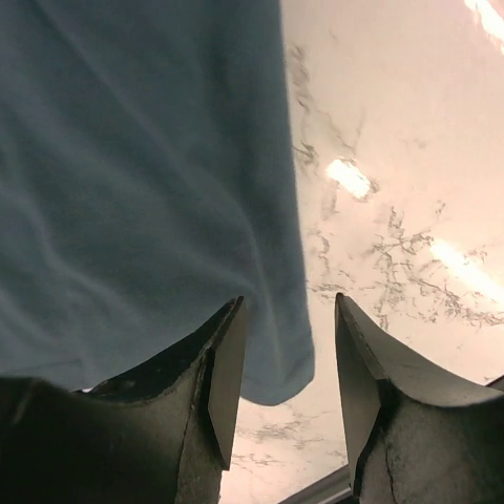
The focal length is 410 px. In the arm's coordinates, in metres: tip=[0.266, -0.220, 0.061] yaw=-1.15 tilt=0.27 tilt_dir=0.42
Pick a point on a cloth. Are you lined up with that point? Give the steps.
Cloth: at (124, 191)
Going straight down, the gripper lands at: (288, 230)
Error right in the image: about -0.072 m
Error up in the image: about 0.020 m
Image right, in the arm's axes = (cos(yaw), sin(yaw)) = (cos(-1.15), sin(-1.15)) = (0.408, -0.913)
Image up, in the arm's axes = (-sin(yaw), cos(yaw)) = (0.913, 0.408)
Move = error right * image right + error up * image up = -0.072 * (0.408, -0.913) + 0.020 * (0.913, 0.408) = (-0.011, 0.074) m
Goal = tip + move = (0.266, -0.220) + (-0.011, 0.074) = (0.255, -0.146) m
Length of the move = sqrt((-0.011)^2 + 0.074^2) = 0.075 m
Lined up (within 0.02 m)? 0.075 >= 0.02, so no
